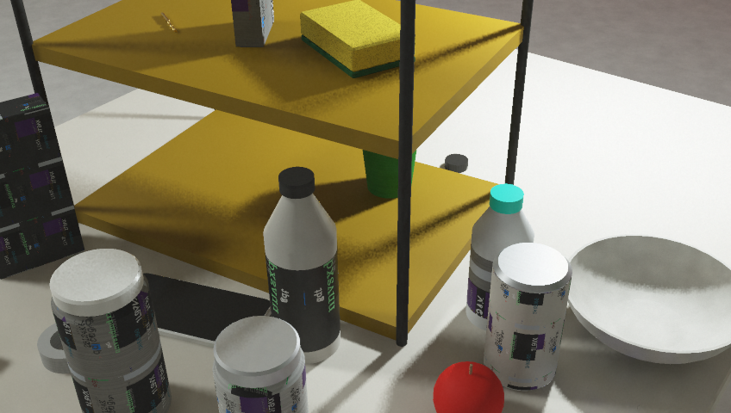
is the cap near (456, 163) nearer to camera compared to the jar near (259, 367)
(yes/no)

No

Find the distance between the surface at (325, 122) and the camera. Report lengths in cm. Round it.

71 centimetres

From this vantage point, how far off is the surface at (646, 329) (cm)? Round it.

81 centimetres

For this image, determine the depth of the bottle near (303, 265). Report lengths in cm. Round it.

71 centimetres

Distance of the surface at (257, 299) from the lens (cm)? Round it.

84 centimetres

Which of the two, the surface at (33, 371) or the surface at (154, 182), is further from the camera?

The surface at (154, 182)

